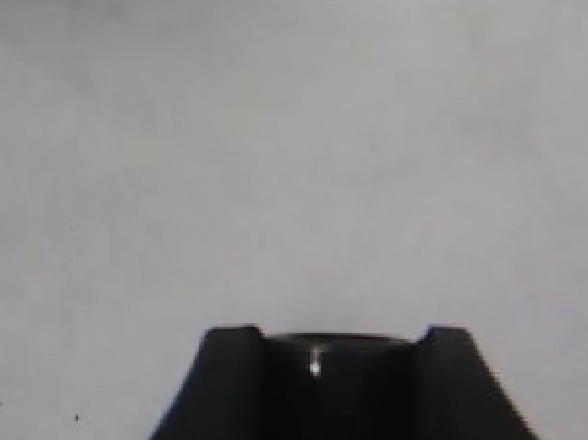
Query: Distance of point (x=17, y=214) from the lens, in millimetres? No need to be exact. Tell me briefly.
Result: Depth: 321 mm.
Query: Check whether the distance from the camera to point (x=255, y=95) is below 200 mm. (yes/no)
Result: no
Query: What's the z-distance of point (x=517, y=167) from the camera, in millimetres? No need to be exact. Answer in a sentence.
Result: It's 293 mm away.
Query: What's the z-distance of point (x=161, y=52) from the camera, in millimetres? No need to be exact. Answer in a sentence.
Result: I'd say 318 mm.
